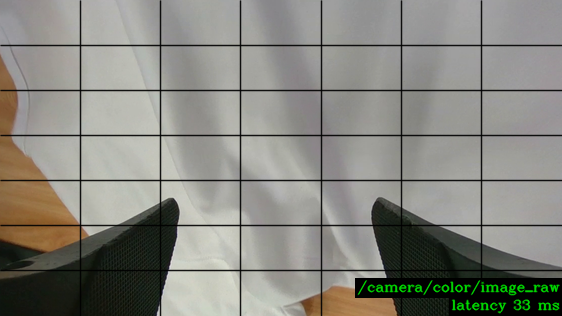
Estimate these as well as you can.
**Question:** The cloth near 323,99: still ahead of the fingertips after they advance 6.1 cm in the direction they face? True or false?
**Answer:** true

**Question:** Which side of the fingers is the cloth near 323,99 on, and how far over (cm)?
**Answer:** right by 3 cm

